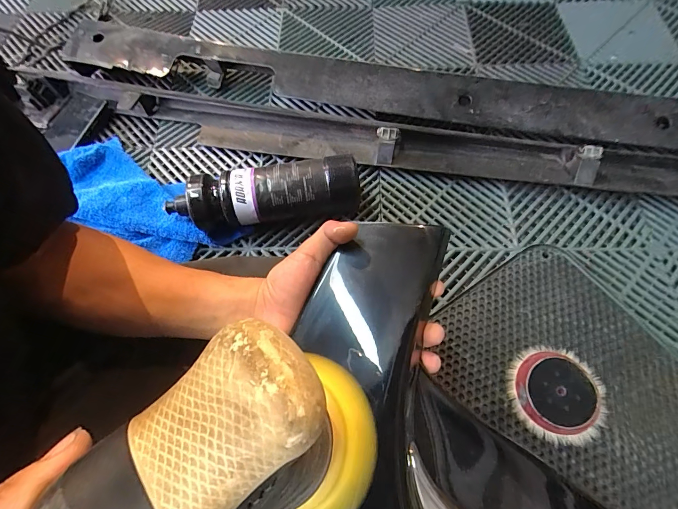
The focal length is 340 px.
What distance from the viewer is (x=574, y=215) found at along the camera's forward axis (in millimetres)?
520

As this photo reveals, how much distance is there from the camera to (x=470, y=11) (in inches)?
28.45

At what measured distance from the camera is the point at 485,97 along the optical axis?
1.815 ft

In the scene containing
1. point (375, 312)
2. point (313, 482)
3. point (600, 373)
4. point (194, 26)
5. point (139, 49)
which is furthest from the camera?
point (194, 26)

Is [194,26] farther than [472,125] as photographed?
Yes

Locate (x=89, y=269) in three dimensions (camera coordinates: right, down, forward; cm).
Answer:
(-22.0, 1.3, 30.0)

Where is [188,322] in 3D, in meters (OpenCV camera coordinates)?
(-0.132, 0.059, 0.299)

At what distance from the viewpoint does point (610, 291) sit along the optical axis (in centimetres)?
46.1

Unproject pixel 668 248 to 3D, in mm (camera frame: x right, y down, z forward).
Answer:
(479, -9, 494)

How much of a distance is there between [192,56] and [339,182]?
0.397m

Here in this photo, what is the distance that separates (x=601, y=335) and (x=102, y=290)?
55.9cm

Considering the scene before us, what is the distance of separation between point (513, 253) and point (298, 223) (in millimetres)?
318

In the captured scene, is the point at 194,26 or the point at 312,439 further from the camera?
the point at 194,26

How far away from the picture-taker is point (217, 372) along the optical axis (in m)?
0.139

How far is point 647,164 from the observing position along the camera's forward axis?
1.754 feet

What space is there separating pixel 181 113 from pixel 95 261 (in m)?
0.425

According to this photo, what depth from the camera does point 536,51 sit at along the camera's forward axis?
0.671m

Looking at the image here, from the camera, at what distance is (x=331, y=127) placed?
588 mm

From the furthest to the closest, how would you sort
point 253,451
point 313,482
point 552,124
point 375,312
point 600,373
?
1. point 552,124
2. point 600,373
3. point 375,312
4. point 313,482
5. point 253,451

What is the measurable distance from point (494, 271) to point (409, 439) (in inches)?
11.97

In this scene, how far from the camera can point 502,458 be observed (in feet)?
0.844

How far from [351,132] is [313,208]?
7.11 inches

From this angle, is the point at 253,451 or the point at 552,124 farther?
the point at 552,124
